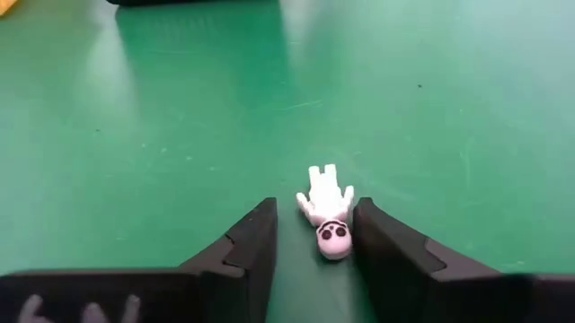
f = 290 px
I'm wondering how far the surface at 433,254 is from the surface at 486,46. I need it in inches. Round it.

About 6 inches, straight-line.

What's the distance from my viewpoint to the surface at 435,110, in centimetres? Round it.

Depth: 13 centimetres.

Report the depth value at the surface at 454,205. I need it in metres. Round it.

About 0.10 metres.

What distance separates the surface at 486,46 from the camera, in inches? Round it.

Around 6 inches.

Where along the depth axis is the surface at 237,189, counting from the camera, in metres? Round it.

0.12 metres.

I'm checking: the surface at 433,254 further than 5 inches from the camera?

no

